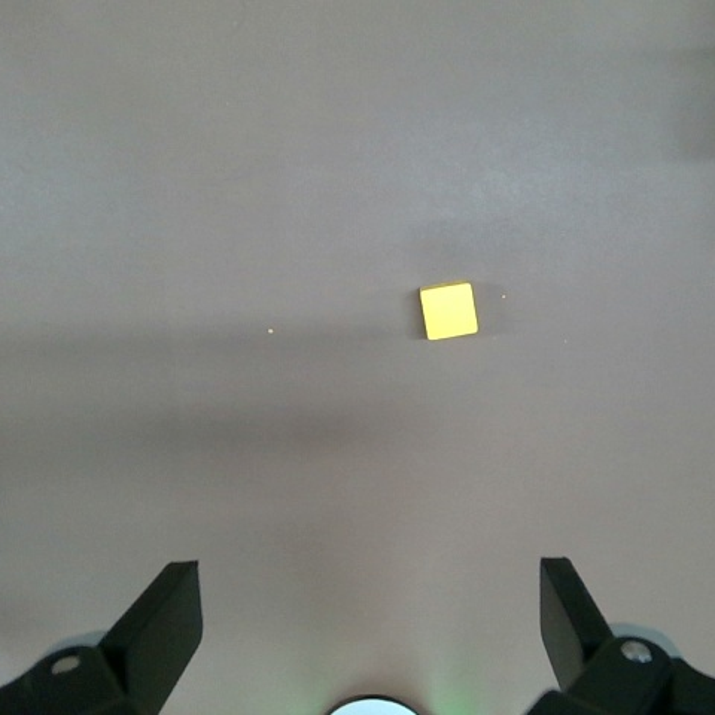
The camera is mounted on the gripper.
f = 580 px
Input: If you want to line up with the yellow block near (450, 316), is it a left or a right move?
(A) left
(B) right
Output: (B)
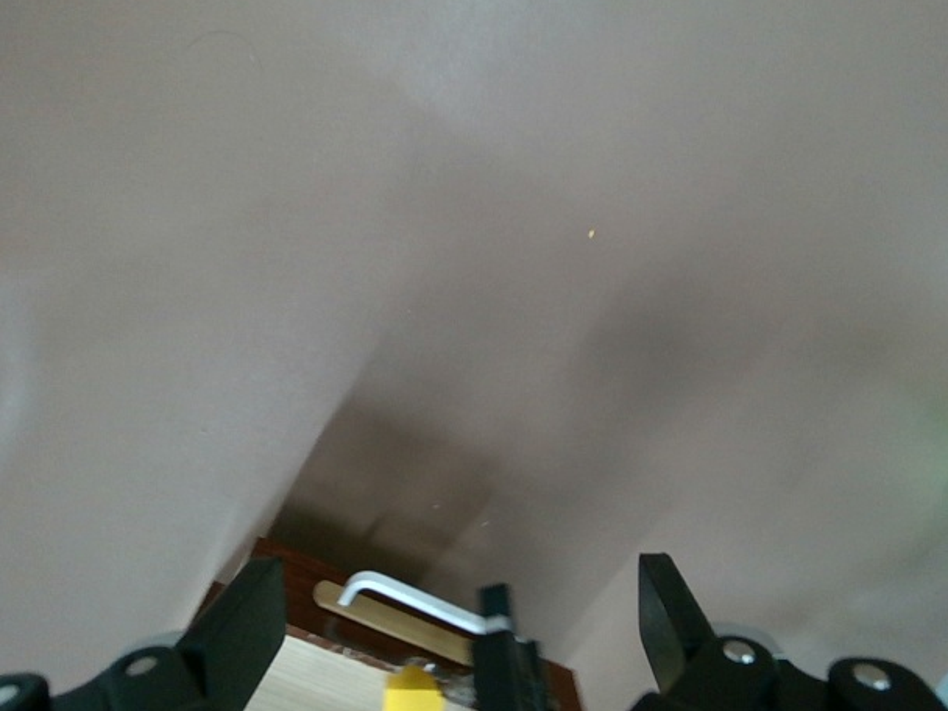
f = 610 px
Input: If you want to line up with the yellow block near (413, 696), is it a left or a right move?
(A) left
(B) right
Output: (A)
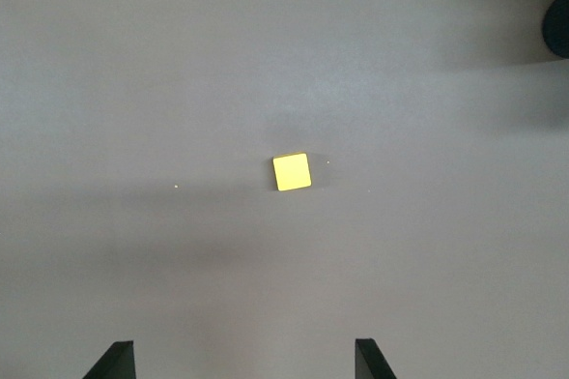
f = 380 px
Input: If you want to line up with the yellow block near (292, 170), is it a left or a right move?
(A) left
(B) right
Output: (B)
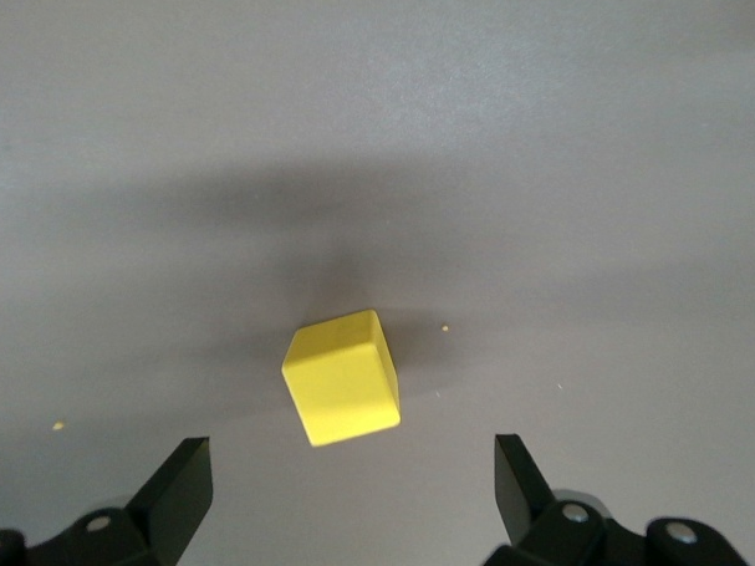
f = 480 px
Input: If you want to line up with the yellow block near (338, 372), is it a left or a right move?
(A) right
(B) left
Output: (B)
